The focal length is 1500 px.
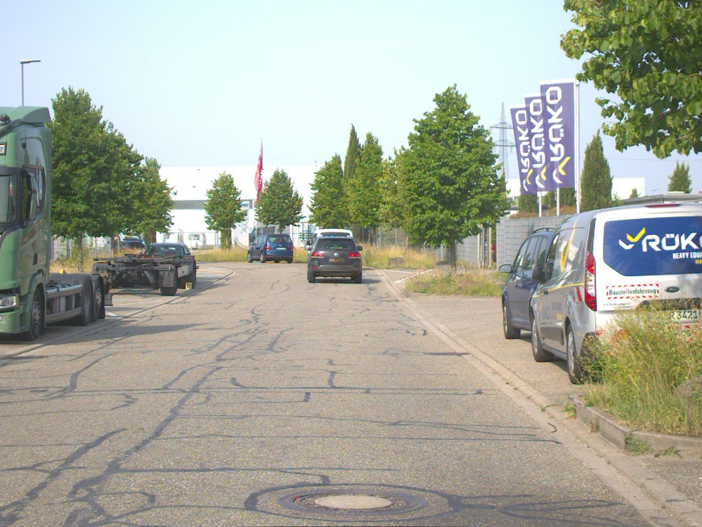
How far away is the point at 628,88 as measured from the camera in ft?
37.5

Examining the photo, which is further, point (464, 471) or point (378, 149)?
point (378, 149)

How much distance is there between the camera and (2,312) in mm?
23388

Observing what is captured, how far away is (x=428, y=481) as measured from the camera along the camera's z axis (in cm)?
949

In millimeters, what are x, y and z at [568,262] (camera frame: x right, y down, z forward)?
(2410, -7, 16654)

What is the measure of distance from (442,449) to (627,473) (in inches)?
60.8

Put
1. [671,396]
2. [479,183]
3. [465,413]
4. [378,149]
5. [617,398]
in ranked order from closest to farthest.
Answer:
[671,396], [617,398], [465,413], [479,183], [378,149]

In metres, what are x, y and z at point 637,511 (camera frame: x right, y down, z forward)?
(1.63, 1.40, 8.56)

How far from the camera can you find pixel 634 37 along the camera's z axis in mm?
10632

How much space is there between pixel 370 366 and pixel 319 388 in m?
2.97

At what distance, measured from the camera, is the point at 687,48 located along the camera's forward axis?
35.0ft

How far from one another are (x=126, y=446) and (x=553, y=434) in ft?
11.0

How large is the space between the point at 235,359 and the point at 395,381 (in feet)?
11.7

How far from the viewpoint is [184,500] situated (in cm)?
871

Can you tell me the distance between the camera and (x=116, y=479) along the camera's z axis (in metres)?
9.49

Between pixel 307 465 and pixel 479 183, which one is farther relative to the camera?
pixel 479 183

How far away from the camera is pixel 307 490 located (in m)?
9.01

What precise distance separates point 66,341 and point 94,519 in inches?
671

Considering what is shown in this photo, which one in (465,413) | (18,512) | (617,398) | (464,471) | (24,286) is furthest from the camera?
(24,286)

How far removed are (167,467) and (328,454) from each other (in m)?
1.23

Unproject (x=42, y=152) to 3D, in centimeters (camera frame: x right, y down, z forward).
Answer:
(-495, -177, 2406)

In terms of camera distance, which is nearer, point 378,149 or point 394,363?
point 394,363

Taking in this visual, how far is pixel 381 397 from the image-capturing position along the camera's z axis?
47.9ft
